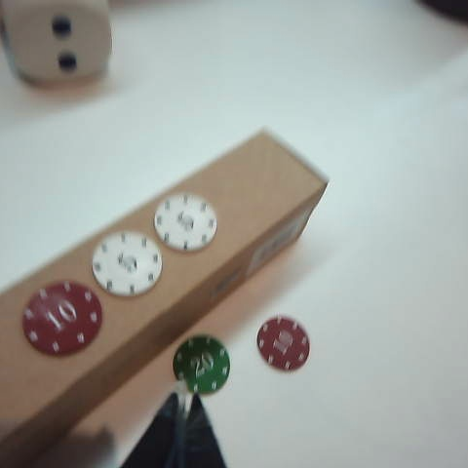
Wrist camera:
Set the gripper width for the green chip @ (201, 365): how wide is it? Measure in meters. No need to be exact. around 0.04 meters
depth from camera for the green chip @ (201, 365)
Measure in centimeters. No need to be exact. around 30 centimeters
